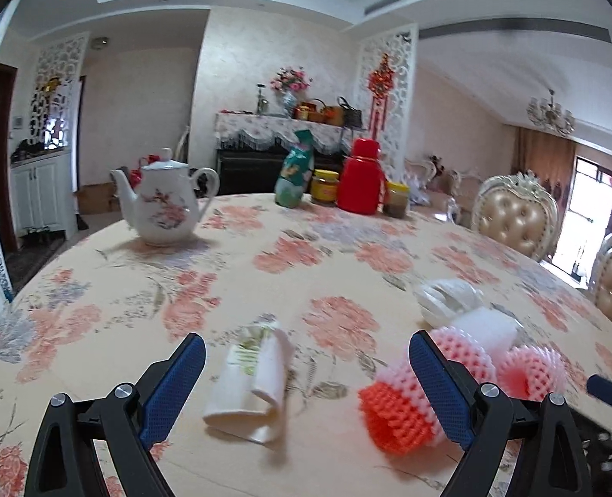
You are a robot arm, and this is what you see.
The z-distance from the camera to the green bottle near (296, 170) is 743 millimetres.
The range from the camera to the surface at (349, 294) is 360 millimetres.
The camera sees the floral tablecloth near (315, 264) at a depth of 438 millimetres.
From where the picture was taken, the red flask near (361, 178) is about 789 millimetres away.
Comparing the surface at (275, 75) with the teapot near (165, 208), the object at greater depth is the surface at (275, 75).
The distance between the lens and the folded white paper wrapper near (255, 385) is 140 millimetres.
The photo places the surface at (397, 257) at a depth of 513 millimetres.
